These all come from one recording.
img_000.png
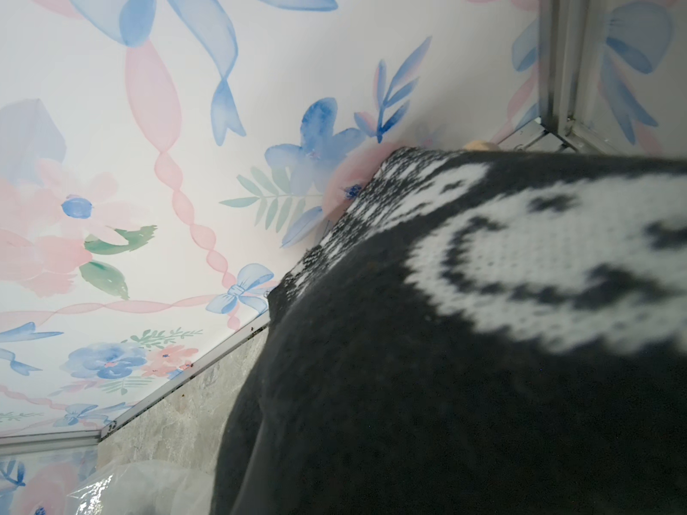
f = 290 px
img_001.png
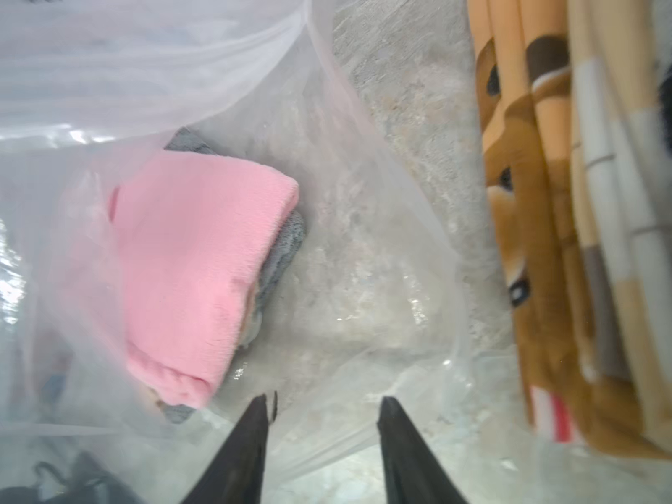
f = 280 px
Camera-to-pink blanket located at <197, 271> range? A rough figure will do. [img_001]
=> about 28cm
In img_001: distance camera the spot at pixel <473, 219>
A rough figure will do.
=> about 25cm
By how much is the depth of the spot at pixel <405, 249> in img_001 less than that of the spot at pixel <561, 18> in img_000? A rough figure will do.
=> 4cm
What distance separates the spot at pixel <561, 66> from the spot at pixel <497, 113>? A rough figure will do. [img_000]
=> about 7cm
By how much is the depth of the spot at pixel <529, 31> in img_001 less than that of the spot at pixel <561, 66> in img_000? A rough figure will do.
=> 14cm
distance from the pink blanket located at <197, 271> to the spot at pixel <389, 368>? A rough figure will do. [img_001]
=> about 21cm
